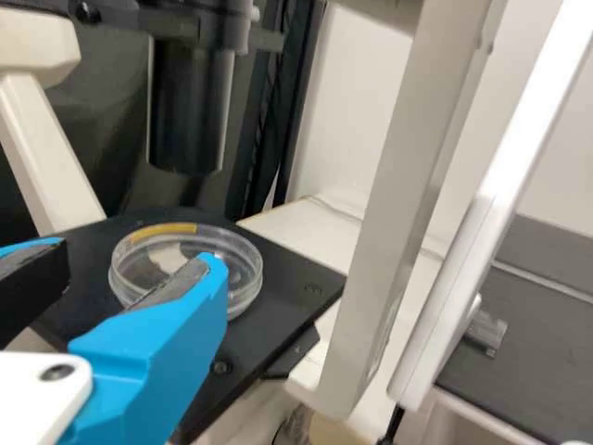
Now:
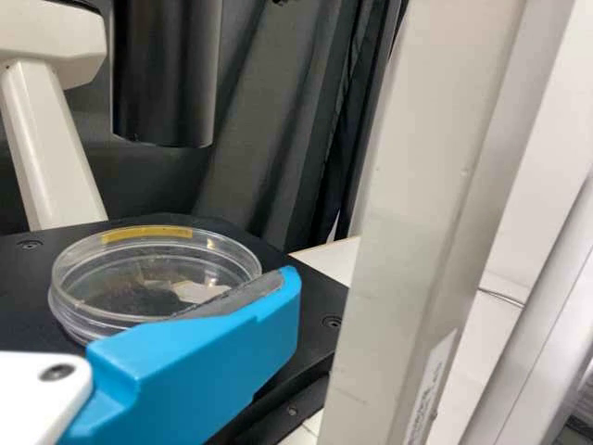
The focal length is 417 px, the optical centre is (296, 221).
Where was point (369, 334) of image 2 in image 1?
[360, 302]
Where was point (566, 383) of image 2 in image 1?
[457, 317]
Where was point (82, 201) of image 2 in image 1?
[83, 200]
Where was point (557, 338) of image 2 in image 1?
[452, 294]
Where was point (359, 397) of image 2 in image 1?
[353, 334]
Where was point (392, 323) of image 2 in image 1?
[373, 295]
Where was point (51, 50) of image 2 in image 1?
[36, 61]
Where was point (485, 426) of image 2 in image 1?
[416, 344]
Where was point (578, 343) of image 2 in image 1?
[463, 296]
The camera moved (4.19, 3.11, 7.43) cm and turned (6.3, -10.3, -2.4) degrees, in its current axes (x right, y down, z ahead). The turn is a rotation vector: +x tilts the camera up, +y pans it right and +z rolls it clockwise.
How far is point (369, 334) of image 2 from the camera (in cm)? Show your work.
Same point in image 1: (360, 302)
Lens distortion: small
With the camera's turn undone = (360, 302) rotated by (-6.3, 10.3, 2.4) degrees = (438, 360)
Shift in x = 438 − 369 = 69 px
Pixels from centre = 438 − 296 = 142 px
Depth = (focal length × move right − pixels from centre × move ahead) ÷ shift = (417 × 4.19 − 142 × 7.43) ÷ 69 = (1747.23 − 1055.06) ÷ 69 = 692.17 ÷ 69 = 10.0 cm
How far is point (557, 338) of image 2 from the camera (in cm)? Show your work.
Same point in image 1: (452, 294)
Lens distortion: small
With the camera's turn undone = (452, 294) rotated by (-6.3, 10.3, 2.4) degrees = (546, 361)
Shift in y = 361 − 338 = 23 px
Pixels from centre = 361 − 221 = 140 px
Depth = (focal length × move down − pixels from centre × move ahead) ÷ shift = (417 × 3.11 − 140 × 7.43) ÷ 23 = (1296.87 − 1040.2) ÷ 23 = 256.67 ÷ 23 = 11.2 cm
